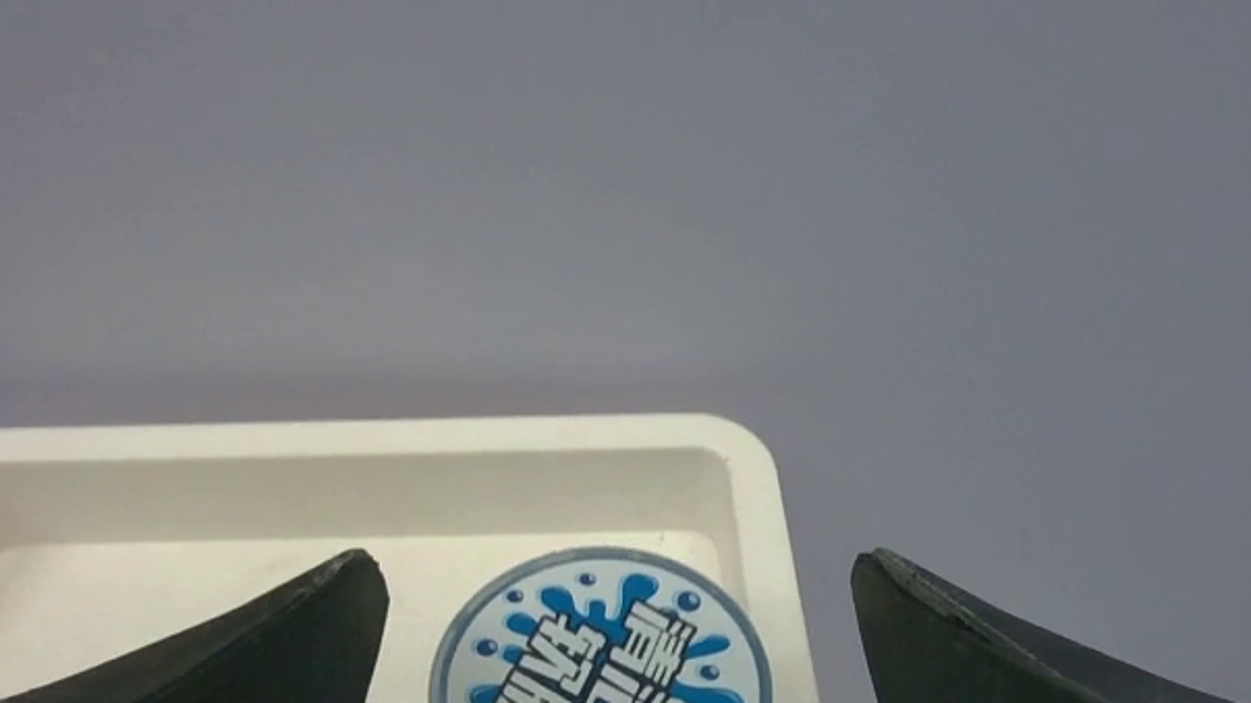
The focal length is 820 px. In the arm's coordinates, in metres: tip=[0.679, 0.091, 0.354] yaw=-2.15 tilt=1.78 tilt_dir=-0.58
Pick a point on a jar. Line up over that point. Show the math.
Jar: at (602, 683)
Going straight down, the gripper lands at: (617, 631)
Gap right in the image ≈ -0.003 m
Gap up in the image ≈ -0.012 m
Image right, in the arm's axes = (cos(yaw), sin(yaw)) = (cos(-2.15), sin(-2.15)) = (-0.547, -0.837)
Image up, in the arm's axes = (-sin(yaw), cos(yaw)) = (0.837, -0.547)
Move = gap right × image right + gap up × image up = -0.003 × (-0.547, -0.837) + (-0.012) × (0.837, -0.547) = (-0.008, 0.009) m
New position = tip + move = (0.679, 0.091) + (-0.008, 0.009) = (0.671, 0.100) m
Length of the move = √((-0.008)² + 0.009²) = 0.012 m
Lined up before the move (within 0.02 m)? 0.012 < 0.02, so yes
